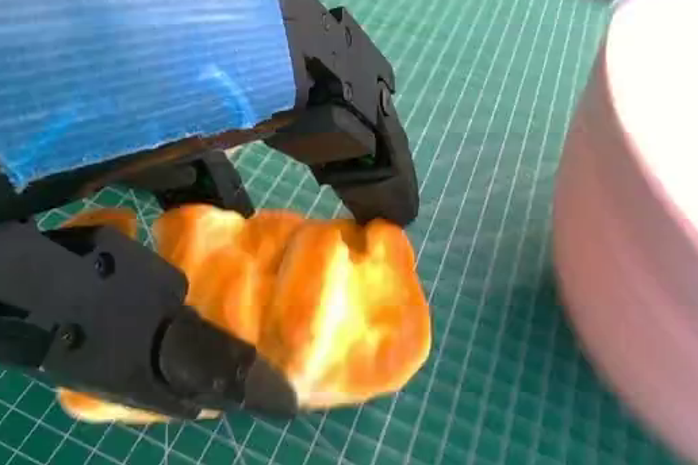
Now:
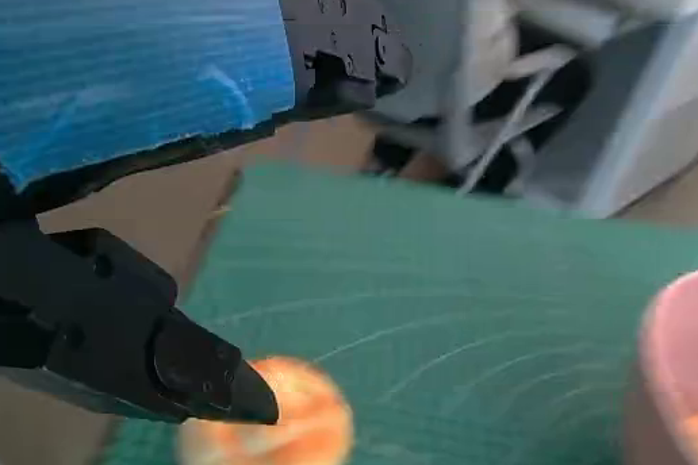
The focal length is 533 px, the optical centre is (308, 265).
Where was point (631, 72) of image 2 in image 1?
out of view
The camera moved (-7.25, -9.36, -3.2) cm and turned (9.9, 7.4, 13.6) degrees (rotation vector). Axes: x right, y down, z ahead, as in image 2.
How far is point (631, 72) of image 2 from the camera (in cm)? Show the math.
In image 1: out of view, so can't triangulate
Estimated depth ≈ 90.7 cm
